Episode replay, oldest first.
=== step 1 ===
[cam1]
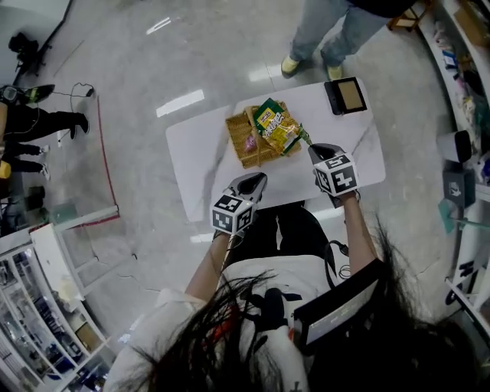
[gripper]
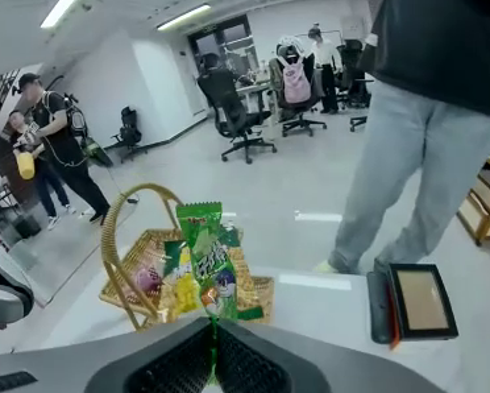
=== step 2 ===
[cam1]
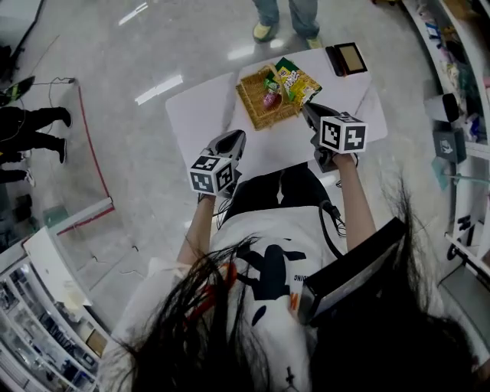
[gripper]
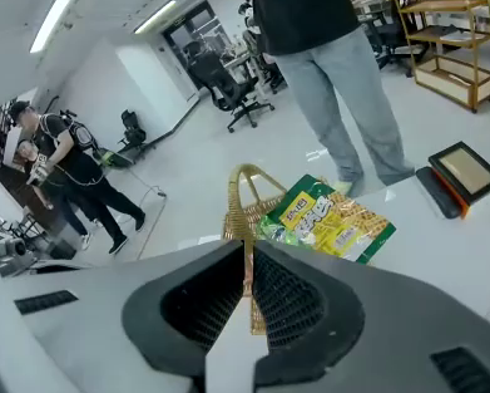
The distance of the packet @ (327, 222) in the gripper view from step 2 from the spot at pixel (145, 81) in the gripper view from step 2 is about 4.9 metres.
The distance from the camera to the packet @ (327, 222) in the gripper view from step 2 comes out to 0.2 metres.
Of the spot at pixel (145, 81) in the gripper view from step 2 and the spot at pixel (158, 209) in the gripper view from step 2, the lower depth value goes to the spot at pixel (158, 209) in the gripper view from step 2.
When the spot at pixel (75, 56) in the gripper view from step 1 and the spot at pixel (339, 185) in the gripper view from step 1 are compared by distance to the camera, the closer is the spot at pixel (339, 185) in the gripper view from step 1.
